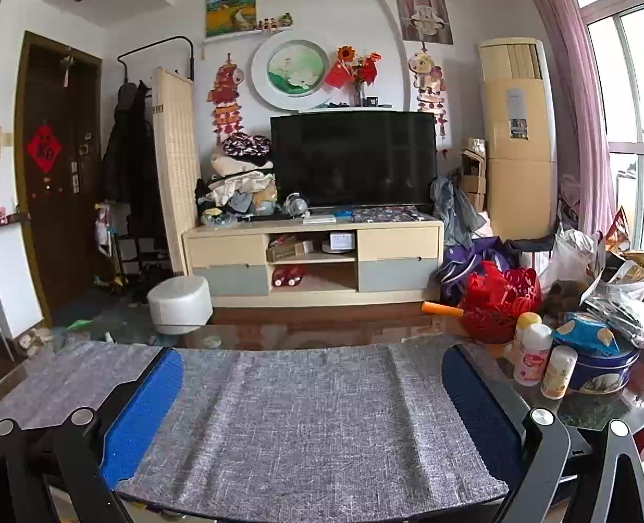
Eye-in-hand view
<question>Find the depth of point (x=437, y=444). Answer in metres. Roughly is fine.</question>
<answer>It's about 0.37 metres away.</answer>
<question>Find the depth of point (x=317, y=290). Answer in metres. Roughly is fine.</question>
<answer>It's about 1.82 metres away.</answer>
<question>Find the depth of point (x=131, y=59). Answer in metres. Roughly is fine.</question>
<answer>It's about 1.88 metres away.</answer>
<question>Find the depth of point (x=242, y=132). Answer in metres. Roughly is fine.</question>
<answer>It's about 2.08 metres away.</answer>
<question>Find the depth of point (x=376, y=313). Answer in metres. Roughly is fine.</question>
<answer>It's about 1.71 metres away.</answer>
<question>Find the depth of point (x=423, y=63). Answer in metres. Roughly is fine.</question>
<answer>It's about 1.90 metres away.</answer>
